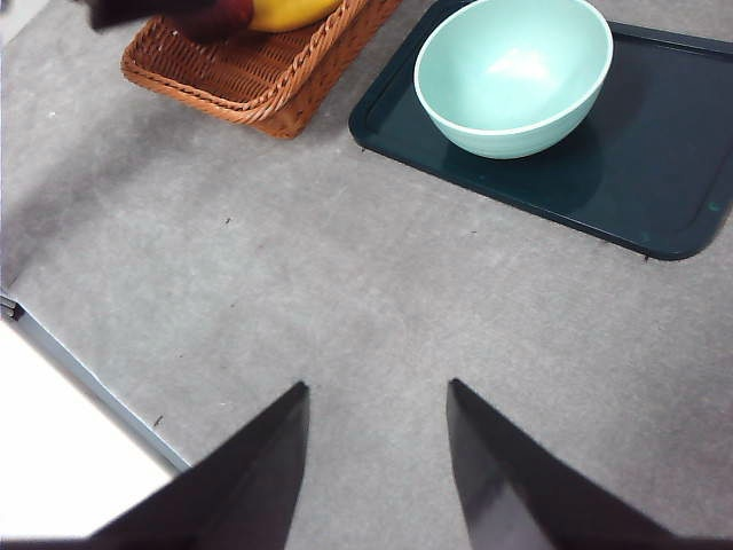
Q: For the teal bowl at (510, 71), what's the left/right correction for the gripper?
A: right 3.9 inches
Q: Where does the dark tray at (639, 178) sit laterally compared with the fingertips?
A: right 6.5 inches
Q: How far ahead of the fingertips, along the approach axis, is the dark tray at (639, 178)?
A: 8.6 inches
